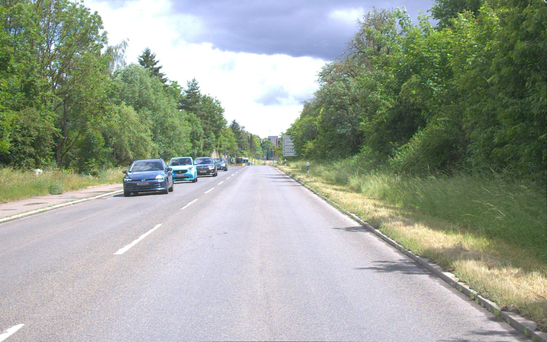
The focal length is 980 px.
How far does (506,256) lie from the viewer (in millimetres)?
14394

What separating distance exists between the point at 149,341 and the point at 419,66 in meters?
33.6

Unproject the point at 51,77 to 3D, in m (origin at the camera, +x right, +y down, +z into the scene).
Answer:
(-13.49, -5.46, 59.79)

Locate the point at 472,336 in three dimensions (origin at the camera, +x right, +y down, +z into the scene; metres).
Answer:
(1.73, 1.44, 8.38)

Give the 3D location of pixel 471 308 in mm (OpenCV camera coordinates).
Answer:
(2008, 1408, 9792)

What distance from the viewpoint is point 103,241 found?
1730 centimetres

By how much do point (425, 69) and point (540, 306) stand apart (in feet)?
106

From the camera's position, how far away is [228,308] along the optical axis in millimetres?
9748

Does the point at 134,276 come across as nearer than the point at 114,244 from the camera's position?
Yes

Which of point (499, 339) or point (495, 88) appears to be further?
point (495, 88)

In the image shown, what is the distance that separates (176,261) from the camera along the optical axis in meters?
13.9

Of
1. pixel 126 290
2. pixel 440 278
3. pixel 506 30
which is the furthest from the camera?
pixel 506 30

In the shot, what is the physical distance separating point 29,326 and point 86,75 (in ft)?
175

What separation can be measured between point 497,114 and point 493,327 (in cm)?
2208

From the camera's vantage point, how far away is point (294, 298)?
10.4 metres

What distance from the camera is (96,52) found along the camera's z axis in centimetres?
5741

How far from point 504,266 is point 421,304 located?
2.34 metres

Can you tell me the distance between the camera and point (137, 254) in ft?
48.2

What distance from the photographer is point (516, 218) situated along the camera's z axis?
57.1ft

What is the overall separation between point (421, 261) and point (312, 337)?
5849mm

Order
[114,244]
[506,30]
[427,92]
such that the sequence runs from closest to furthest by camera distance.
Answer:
[114,244]
[506,30]
[427,92]

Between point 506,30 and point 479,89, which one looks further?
point 479,89

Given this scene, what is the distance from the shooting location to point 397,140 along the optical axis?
48.7 meters
